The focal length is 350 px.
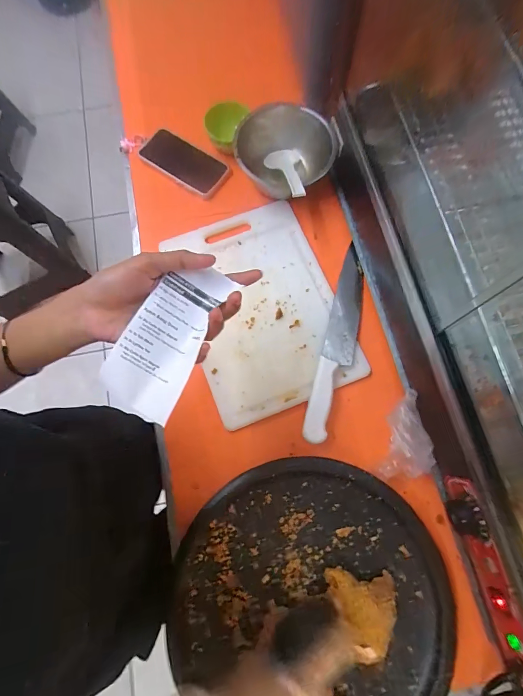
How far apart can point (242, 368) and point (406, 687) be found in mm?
439

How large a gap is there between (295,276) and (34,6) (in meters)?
1.829

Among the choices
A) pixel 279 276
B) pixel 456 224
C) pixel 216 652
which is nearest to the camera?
pixel 216 652

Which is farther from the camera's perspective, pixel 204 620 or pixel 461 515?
pixel 461 515

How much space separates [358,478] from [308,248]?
14.96 inches

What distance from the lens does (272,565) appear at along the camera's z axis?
45.5 cm

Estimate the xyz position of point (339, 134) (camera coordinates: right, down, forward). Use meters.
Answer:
(0.129, -0.351, 0.579)

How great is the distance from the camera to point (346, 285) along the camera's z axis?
604 mm

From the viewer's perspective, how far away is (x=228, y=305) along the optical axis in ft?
0.977

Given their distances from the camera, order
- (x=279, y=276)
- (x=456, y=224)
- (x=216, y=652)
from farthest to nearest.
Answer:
(x=279, y=276), (x=456, y=224), (x=216, y=652)

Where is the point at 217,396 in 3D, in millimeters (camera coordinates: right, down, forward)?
(-68, 75, 542)

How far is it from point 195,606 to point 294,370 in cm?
33.4

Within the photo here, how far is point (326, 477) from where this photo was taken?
47.8 cm

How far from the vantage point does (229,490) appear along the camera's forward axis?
0.468 m

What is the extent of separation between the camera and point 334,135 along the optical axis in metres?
0.586

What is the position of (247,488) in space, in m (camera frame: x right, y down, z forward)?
(-0.019, 0.188, 0.471)

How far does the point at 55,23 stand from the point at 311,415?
2.054 m

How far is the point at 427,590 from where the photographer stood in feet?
1.445

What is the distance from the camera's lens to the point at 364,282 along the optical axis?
1.965 feet

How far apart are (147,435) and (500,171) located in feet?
2.073

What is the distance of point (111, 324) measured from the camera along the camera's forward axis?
30.8 centimetres

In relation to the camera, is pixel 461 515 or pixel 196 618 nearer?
pixel 196 618

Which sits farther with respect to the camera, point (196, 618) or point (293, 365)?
point (293, 365)
